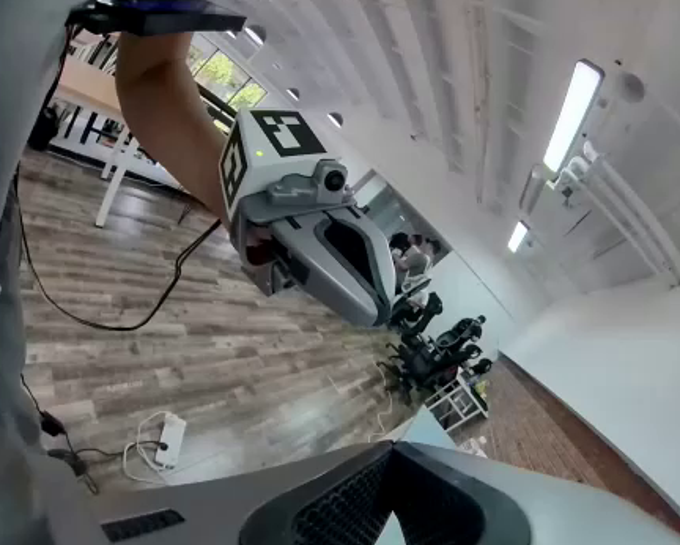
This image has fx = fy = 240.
- How far from the camera would you say point column 559, row 437 is in centimetres?
- 85 centimetres.
- what is distance of point column 414, row 411 to the camera
In centimetres, please.
- 246 centimetres.
- what depth is point column 543, row 144 at
In centimetres, please.
- 219 centimetres.
- camera distance: point column 334, row 359 less than point column 254, row 386? Return a boolean.
- False
- How far from the camera would you say point column 337, row 226 is in centimetres?
- 21 centimetres.
